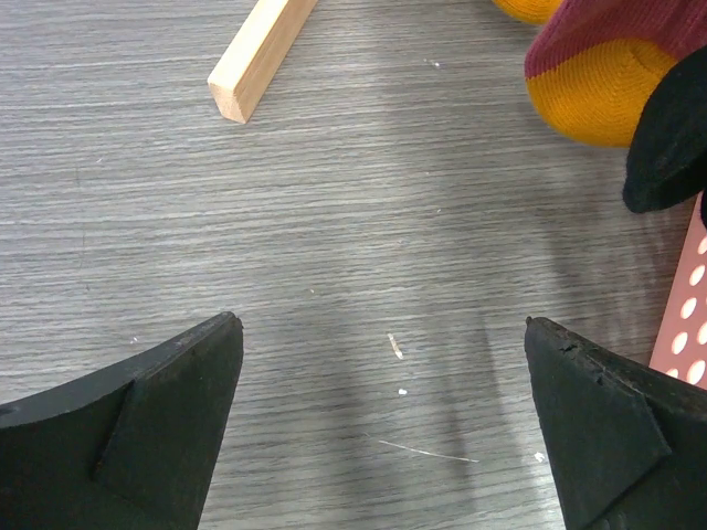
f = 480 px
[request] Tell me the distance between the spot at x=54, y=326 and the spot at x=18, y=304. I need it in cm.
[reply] 1.8 centimeters
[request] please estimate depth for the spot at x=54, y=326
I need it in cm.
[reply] 19.3 centimeters
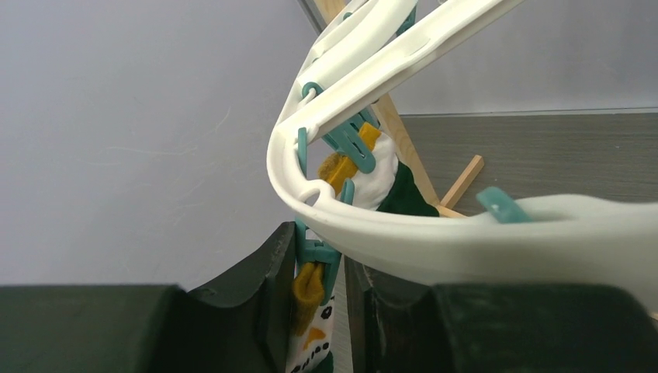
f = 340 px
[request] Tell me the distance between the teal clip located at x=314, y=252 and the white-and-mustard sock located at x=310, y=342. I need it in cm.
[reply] 3.9 centimeters
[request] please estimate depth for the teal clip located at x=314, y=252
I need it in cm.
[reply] 13.2 centimeters
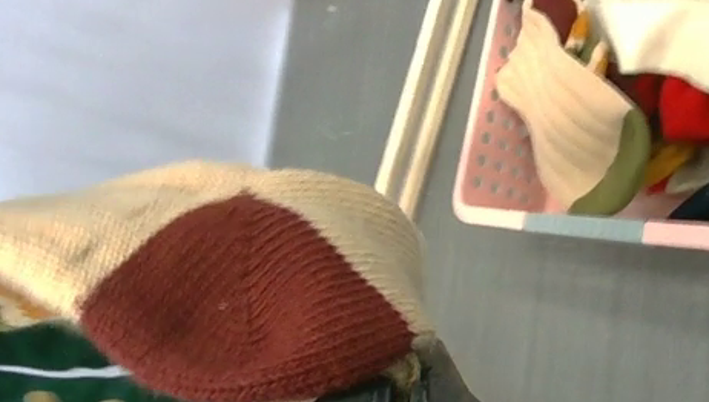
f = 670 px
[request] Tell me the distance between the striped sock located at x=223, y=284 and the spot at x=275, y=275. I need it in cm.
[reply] 0.9 centimeters
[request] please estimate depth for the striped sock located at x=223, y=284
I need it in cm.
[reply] 11.9 centimeters
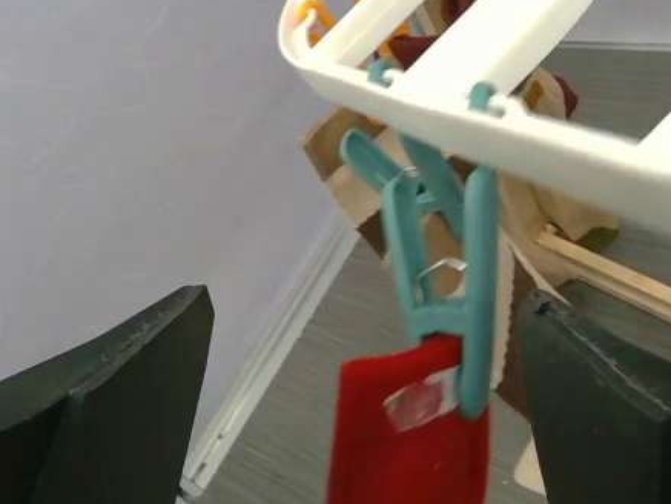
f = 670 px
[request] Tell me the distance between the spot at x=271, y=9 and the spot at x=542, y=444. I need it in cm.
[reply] 64.6 centimeters
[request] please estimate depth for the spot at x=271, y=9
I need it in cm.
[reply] 69.4 centimeters
